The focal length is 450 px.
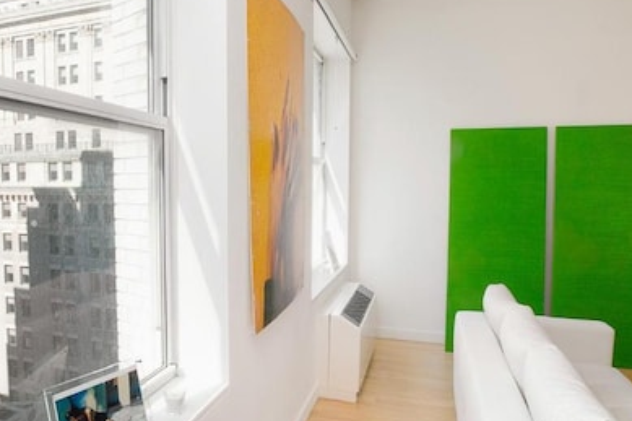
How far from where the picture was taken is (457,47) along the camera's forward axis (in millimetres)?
3944

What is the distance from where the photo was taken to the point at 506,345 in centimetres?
189

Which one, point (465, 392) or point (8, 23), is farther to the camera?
point (465, 392)

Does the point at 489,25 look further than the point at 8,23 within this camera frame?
Yes

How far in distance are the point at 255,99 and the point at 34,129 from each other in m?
0.87

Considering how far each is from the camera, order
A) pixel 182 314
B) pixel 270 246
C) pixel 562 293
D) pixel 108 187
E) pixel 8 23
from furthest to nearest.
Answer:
pixel 562 293 > pixel 270 246 > pixel 182 314 > pixel 108 187 > pixel 8 23

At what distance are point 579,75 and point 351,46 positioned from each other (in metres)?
1.89

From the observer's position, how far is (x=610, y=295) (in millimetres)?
3547

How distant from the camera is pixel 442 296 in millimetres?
4084

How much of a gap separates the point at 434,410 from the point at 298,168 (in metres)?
1.77

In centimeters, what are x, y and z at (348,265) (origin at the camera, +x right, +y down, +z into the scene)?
(30, 52, 417)

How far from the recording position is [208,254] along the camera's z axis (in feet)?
5.35

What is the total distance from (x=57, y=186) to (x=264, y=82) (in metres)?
0.98

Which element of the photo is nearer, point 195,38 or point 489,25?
point 195,38

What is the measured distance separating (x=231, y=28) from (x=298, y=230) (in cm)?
115

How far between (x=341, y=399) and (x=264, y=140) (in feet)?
6.24

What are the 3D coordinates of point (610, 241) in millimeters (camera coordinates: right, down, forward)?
(2310, 246, 3553)

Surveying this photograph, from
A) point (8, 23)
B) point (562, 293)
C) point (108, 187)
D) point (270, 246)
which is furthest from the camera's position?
point (562, 293)

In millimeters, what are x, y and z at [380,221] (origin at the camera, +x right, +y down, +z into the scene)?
(605, 110, 4216)

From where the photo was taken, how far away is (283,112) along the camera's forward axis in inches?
86.1

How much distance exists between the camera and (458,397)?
2326 millimetres

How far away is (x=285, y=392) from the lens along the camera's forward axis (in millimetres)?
2348

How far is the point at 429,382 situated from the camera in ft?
10.7
